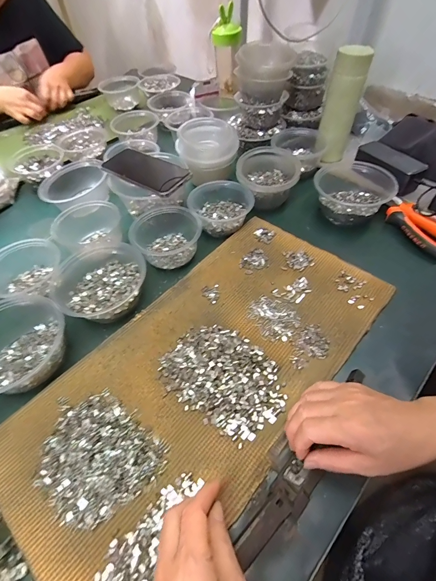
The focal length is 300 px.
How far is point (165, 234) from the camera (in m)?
0.485
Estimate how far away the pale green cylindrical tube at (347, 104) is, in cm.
60.9
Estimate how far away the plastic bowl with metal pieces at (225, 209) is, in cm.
54.7
